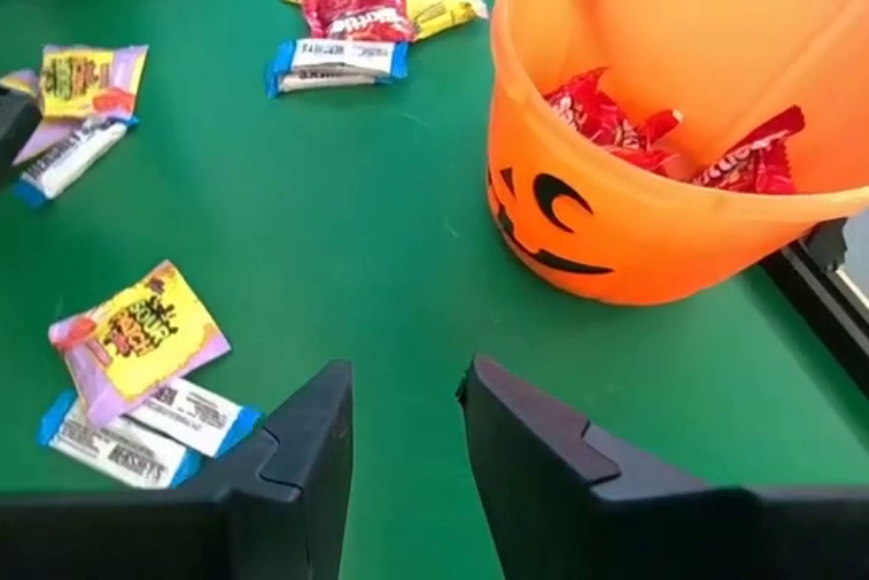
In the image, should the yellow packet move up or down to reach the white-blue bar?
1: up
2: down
2: down
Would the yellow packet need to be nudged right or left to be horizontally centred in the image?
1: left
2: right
2: right
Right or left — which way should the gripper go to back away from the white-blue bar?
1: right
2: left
1: right
